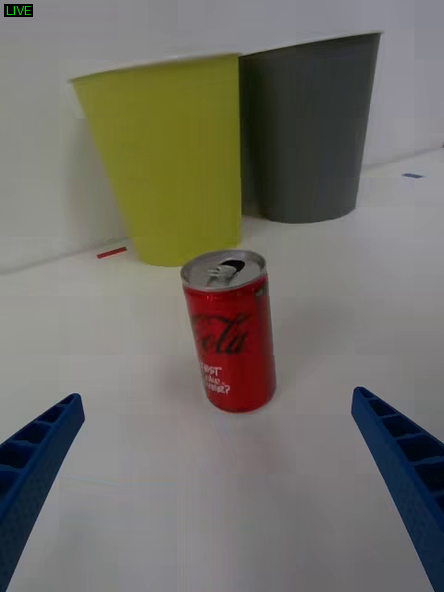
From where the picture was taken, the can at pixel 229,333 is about 21 centimeters away.
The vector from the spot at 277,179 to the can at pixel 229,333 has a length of 38 centimeters.
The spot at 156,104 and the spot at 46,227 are 28 centimeters apart.
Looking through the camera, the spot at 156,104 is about 37 centimeters away.
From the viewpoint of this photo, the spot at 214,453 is 22 centimeters away.
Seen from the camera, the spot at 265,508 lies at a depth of 19 centimeters.
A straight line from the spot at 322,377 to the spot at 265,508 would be 11 centimeters long.
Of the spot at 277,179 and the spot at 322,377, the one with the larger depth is the spot at 277,179.
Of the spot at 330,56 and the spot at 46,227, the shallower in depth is the spot at 330,56.
